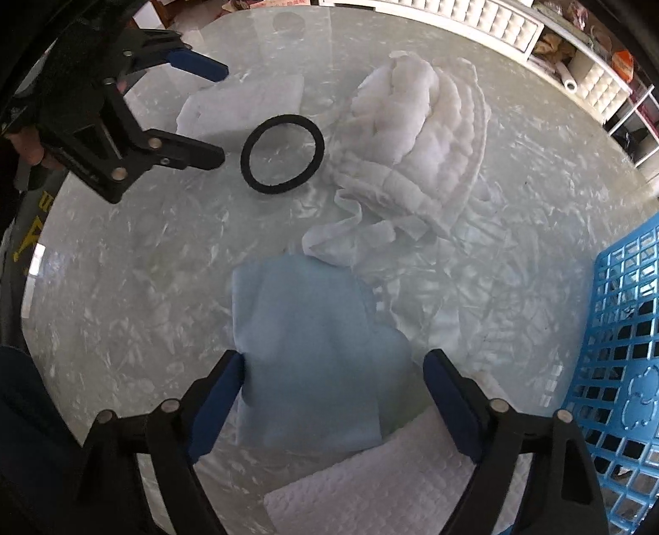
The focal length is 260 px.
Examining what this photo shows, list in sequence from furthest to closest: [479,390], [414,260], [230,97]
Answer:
[230,97] → [414,260] → [479,390]

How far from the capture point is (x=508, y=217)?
0.114m

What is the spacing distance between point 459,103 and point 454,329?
0.148 meters

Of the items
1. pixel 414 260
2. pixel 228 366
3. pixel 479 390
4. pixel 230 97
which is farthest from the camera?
pixel 230 97

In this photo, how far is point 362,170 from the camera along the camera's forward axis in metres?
0.125

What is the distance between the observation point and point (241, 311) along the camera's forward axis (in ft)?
0.364

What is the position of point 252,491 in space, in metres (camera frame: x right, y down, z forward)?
(-0.040, 0.111, 0.087)

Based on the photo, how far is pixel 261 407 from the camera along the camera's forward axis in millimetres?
99

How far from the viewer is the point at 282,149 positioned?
13.3cm

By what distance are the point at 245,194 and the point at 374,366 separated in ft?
0.345

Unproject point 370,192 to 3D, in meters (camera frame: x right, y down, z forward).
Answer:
(0.020, -0.037, 0.122)

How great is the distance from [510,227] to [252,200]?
137 mm

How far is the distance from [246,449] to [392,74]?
9.11 inches

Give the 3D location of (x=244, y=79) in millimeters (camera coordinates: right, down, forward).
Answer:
(-69, -153, 158)

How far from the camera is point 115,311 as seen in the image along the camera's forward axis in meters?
0.117

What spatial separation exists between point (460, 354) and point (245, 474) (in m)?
0.118

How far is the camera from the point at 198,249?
12.1cm

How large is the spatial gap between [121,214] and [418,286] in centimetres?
19.3

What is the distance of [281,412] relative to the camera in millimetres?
98

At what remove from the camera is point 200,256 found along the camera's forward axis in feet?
0.394

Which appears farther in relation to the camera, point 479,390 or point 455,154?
point 455,154

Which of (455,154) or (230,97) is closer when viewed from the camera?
(455,154)

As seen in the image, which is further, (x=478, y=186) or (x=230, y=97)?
(x=230, y=97)
